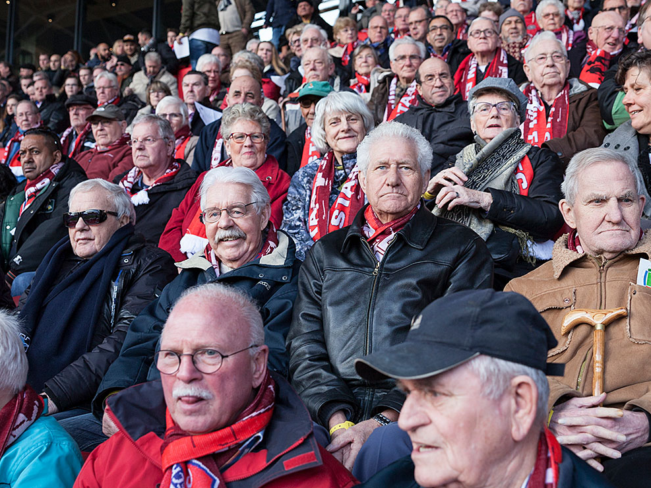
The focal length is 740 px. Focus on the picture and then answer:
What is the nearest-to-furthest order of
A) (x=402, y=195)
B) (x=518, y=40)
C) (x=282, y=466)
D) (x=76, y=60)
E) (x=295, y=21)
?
1. (x=282, y=466)
2. (x=402, y=195)
3. (x=518, y=40)
4. (x=295, y=21)
5. (x=76, y=60)

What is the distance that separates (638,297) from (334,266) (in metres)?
0.99

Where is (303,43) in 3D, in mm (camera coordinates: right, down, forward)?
(-223, -1983, 7344)

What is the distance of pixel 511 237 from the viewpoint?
3041 mm

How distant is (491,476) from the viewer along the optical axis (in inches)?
55.5

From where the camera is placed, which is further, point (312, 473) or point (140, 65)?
point (140, 65)

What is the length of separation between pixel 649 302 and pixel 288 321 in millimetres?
1243

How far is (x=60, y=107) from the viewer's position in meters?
9.68

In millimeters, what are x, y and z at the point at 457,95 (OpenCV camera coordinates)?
(817, -919, 4637)

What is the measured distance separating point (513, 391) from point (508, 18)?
5565mm

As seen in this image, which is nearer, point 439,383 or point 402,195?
point 439,383

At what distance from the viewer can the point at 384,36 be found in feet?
25.4

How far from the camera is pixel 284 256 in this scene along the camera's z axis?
2.99 metres

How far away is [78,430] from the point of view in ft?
8.64

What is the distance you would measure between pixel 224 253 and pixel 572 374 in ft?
4.82

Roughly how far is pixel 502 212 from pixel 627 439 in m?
1.27

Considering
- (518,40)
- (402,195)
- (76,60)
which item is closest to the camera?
(402,195)

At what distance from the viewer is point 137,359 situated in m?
2.77

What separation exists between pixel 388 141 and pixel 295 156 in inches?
93.9

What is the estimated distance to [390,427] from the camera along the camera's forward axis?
2014 millimetres

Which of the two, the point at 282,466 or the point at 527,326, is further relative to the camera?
the point at 282,466

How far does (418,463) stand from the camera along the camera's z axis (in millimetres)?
1427

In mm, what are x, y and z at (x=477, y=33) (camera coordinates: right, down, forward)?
(1122, -1549, 5515)
